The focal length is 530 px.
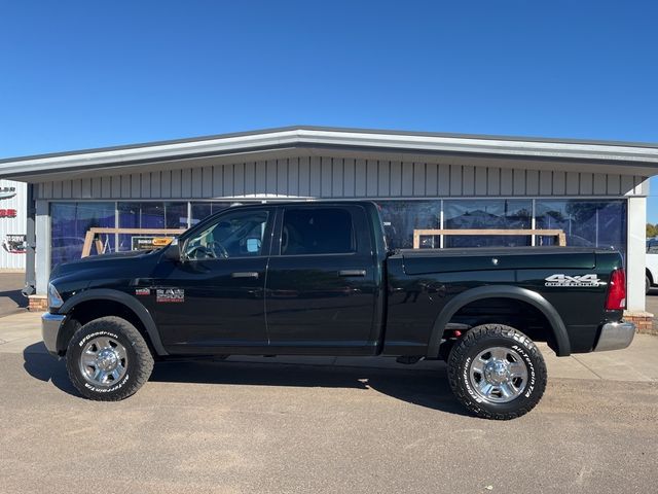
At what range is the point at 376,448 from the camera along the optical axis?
13.2 ft

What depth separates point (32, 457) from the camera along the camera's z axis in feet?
12.6

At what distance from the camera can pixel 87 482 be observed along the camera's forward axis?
348cm

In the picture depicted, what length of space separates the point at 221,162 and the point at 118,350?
585 cm

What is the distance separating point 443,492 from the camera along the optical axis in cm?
336

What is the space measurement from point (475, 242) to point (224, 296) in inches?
249

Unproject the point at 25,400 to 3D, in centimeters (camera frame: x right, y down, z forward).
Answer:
(-296, 150, 519)

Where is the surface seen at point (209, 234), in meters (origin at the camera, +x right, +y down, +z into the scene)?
(-1.18, -0.13, 5.27)

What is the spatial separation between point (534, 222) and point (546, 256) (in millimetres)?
5630

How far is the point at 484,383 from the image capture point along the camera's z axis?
4.76 metres

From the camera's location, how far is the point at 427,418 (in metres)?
4.72

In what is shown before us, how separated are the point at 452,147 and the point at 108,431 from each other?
6.70 meters

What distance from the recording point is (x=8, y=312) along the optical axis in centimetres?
1120

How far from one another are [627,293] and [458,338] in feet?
20.1

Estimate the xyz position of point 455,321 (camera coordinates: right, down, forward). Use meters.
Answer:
(1.21, 0.71, 5.09)

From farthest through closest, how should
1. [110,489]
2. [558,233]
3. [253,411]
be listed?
[558,233] → [253,411] → [110,489]

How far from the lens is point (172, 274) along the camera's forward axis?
16.8 feet

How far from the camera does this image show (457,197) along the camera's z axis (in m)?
10.0

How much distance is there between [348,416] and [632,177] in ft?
25.1

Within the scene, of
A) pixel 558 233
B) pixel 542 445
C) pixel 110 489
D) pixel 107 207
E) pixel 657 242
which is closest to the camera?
pixel 110 489

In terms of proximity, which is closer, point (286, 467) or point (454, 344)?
point (286, 467)

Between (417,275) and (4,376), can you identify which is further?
(4,376)

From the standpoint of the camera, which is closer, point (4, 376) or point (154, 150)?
point (4, 376)
